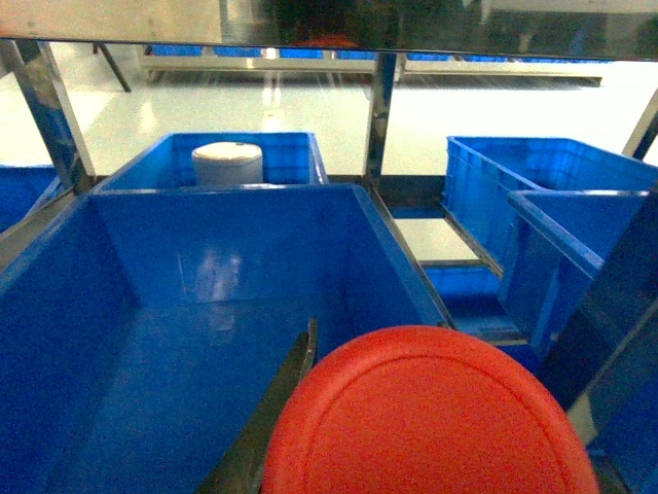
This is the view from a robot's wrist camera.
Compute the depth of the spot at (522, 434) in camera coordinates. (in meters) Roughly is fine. roughly 0.07 m
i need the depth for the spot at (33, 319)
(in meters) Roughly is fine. roughly 0.36 m
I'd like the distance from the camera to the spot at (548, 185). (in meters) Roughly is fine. roughly 1.05 m
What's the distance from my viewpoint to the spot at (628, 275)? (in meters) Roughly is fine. roughly 0.22 m
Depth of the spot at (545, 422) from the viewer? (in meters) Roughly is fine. roughly 0.07 m
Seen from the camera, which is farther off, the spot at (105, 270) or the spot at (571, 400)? the spot at (105, 270)
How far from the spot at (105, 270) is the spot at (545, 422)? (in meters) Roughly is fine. roughly 0.55 m
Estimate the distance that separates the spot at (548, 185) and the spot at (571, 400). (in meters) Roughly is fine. roughly 0.91 m
